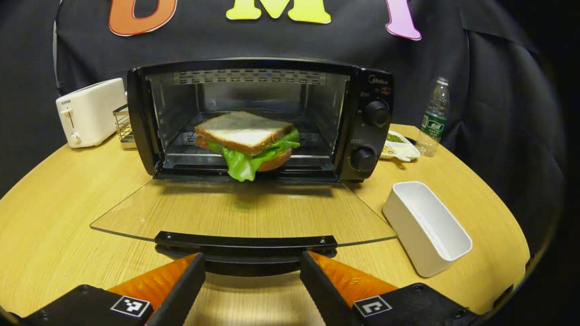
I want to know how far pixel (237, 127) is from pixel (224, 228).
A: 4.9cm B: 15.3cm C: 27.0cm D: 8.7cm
B
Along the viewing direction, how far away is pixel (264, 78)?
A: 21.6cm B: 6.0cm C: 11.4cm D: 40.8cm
A
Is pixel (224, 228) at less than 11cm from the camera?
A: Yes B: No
B
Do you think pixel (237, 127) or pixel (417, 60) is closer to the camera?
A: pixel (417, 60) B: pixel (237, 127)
B
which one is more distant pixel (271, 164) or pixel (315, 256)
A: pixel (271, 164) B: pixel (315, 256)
A
